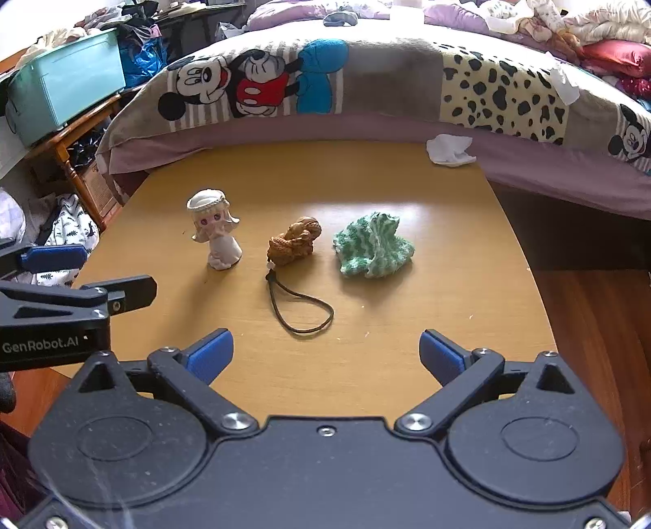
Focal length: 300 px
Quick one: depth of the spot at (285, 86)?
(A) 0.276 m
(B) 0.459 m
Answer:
B
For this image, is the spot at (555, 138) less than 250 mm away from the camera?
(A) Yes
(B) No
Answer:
B
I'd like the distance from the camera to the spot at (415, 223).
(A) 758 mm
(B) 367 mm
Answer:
B
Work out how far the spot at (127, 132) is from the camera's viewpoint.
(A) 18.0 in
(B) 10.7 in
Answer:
A
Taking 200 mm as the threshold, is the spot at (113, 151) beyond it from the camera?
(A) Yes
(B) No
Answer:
A
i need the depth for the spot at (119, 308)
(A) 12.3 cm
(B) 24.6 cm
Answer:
A
